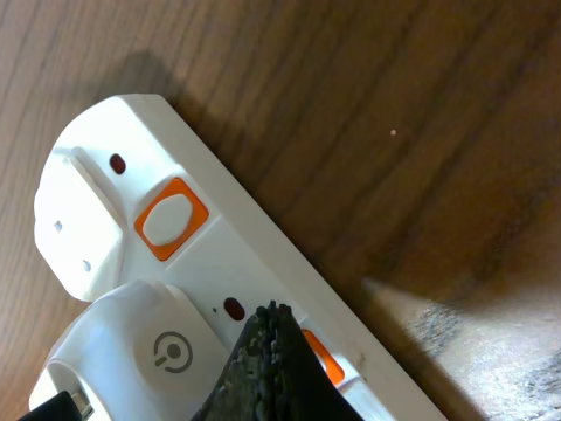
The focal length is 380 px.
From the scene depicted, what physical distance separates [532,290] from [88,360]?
101mm

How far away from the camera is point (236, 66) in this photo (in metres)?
0.11

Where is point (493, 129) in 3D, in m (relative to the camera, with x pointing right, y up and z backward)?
(0.046, 0.018, -0.085)

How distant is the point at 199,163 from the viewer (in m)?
0.11

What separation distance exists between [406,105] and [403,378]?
72 millimetres

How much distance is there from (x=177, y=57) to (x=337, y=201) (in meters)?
0.07

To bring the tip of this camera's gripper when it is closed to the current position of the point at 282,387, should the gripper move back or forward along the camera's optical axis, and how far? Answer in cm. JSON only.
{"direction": "back", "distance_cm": 3.2}

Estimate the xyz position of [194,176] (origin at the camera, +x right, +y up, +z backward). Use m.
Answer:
(-0.025, 0.010, -0.107)

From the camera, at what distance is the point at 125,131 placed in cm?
11.0

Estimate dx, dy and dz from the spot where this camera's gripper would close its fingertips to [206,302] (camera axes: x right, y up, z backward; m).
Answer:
(-0.014, 0.009, -0.010)

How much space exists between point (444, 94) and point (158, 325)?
0.275ft

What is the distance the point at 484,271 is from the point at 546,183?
0.94 inches

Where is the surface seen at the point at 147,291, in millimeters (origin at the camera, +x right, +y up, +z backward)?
(-33, -20, -91)

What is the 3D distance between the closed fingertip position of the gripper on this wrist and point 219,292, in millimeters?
18

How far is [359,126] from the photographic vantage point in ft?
0.32

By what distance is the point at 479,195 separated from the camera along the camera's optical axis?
9.0 centimetres

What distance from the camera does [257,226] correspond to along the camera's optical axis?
0.11 metres

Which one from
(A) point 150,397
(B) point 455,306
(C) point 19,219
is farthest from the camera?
(C) point 19,219

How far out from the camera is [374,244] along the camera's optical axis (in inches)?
4.12

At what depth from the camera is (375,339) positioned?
0.358 ft

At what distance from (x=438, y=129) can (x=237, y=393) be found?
7.1 centimetres

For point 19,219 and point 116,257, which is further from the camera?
point 19,219

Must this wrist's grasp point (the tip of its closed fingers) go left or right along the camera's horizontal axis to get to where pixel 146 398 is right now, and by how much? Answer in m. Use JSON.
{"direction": "left", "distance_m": 0.021}

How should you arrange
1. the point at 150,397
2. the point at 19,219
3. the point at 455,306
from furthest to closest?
the point at 19,219 > the point at 455,306 > the point at 150,397

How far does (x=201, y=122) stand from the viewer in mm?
124

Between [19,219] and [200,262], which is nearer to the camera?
[200,262]

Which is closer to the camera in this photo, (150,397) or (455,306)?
(150,397)
